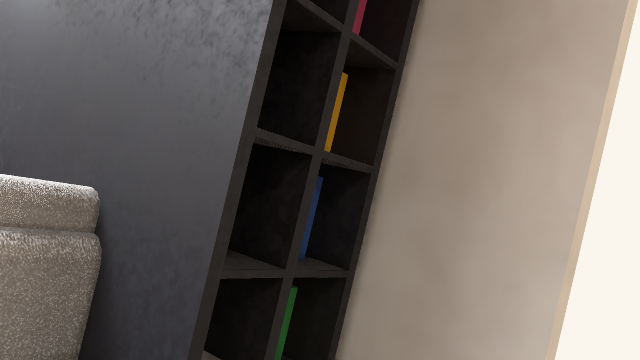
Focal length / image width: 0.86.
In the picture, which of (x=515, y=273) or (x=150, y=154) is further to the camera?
(x=515, y=273)

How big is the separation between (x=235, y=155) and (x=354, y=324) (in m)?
1.087

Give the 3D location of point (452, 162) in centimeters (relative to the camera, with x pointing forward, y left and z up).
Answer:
(224.1, -53.8, 7.1)

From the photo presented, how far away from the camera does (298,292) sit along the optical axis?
8.034 ft

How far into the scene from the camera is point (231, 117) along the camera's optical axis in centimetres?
168.6

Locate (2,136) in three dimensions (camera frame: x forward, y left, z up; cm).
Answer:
(245.4, 141.2, 19.3)

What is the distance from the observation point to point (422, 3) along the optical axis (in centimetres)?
242.0

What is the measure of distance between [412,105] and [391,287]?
30.73 inches

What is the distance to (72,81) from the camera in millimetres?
2203

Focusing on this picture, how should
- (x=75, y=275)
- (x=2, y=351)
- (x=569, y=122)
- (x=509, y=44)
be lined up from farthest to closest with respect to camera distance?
(x=509, y=44)
(x=569, y=122)
(x=75, y=275)
(x=2, y=351)

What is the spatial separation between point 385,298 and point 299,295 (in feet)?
1.268

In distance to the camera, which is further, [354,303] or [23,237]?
[354,303]

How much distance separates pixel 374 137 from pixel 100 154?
1089 millimetres

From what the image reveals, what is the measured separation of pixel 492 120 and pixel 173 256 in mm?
1311

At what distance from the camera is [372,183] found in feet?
7.710

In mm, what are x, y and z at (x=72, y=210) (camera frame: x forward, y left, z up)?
(1902, 853, -105)

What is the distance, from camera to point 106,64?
2089 mm

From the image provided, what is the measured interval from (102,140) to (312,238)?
96.2 cm

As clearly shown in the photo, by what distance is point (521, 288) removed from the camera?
2026 millimetres

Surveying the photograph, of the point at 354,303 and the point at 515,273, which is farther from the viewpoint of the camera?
the point at 354,303

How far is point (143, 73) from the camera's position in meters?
1.956

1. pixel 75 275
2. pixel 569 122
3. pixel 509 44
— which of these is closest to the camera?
pixel 75 275

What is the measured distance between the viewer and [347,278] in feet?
7.640
